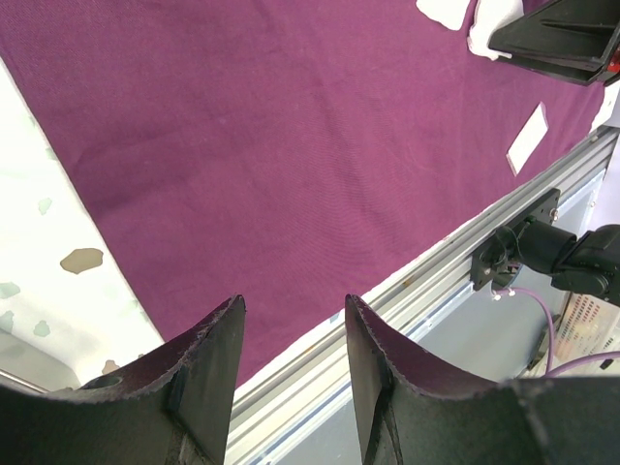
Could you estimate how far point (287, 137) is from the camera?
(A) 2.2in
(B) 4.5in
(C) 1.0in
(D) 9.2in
(D)
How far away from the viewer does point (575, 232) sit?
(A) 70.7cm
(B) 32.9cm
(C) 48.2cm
(A)
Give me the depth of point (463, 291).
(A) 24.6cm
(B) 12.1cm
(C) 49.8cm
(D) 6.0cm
(C)
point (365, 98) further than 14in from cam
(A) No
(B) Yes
(A)
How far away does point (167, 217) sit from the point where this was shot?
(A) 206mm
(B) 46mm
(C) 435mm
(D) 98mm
(A)
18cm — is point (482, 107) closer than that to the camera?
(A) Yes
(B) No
(B)
